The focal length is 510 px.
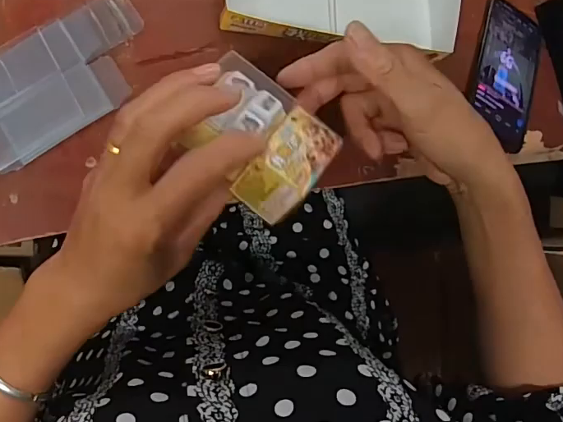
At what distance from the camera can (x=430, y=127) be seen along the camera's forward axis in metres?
0.282

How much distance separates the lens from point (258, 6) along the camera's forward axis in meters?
0.434

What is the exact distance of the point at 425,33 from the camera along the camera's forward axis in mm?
457

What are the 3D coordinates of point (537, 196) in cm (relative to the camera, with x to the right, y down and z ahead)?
(64.6, -5.1, 116.7)

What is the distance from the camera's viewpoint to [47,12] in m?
0.381

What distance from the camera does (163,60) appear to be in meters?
0.408

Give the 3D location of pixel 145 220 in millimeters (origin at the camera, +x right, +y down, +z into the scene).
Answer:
(-66, 4, 242)

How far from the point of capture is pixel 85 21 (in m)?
0.387

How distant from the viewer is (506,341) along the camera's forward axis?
345 millimetres

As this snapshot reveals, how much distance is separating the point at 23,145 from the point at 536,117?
50.6 cm

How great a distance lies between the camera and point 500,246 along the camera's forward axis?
0.322 meters

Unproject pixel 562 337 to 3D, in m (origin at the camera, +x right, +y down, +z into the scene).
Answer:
(0.215, 0.087, 0.332)

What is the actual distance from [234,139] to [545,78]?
1.410ft

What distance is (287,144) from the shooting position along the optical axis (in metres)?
0.279
